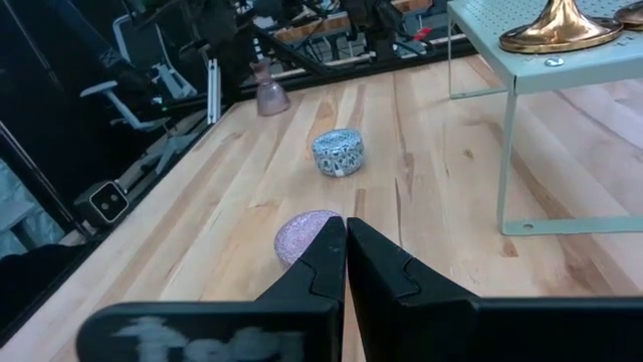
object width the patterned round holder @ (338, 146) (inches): 2.3
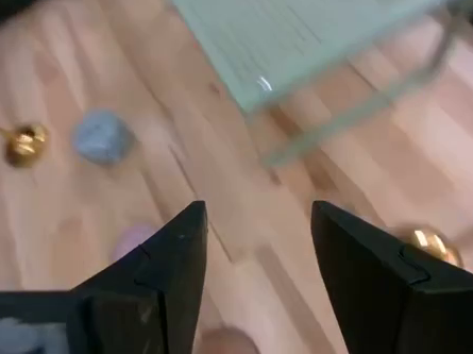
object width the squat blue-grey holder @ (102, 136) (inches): 2.4
